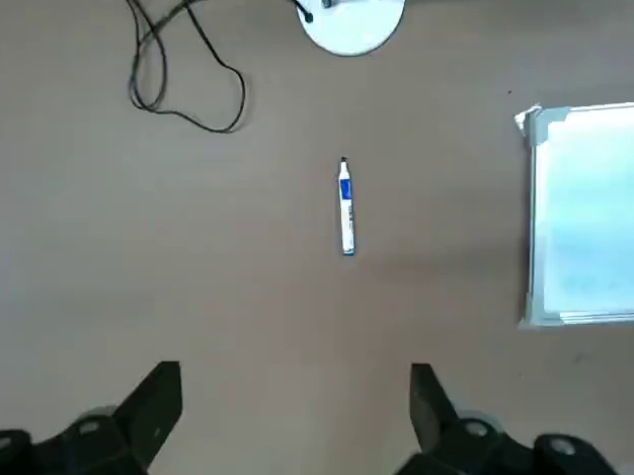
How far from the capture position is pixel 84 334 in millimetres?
616

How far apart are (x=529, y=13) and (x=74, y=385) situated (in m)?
0.858

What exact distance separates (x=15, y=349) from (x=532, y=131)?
33.17 inches

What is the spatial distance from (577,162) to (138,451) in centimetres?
59.1

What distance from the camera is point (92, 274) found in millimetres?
599

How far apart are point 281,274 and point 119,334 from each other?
0.277 meters

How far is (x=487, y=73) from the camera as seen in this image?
515mm

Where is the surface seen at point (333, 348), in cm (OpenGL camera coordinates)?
(2.5, -16.8, -58.9)

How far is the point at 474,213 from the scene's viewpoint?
0.543m

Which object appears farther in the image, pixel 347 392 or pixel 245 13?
pixel 347 392

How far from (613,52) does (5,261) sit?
2.989ft

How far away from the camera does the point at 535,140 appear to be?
51.4 centimetres

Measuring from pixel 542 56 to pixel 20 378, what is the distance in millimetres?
913

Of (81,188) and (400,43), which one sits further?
(81,188)

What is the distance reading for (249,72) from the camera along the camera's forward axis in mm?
538

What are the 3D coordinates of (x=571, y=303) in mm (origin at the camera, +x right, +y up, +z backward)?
(359, -93, -546)

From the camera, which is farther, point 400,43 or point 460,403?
point 460,403

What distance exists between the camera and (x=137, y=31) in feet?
1.771

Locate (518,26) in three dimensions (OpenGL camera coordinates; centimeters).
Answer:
(25.9, 27.1, -50.3)

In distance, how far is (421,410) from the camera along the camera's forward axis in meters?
0.119

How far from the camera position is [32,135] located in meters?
0.573
